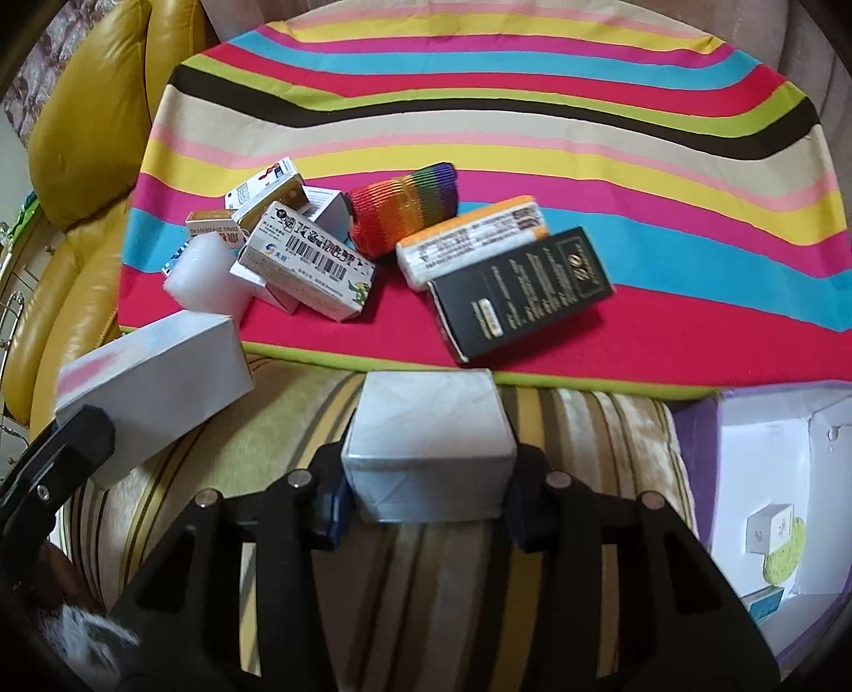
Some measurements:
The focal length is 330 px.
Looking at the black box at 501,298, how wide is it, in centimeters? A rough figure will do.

I'd estimate 4 cm.

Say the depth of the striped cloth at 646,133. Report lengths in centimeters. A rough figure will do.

Roughly 26 cm.

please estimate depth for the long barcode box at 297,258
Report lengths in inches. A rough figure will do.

Roughly 6 in.

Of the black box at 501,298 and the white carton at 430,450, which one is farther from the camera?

The black box is deeper.

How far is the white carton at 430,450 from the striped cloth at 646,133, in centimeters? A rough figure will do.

41 cm

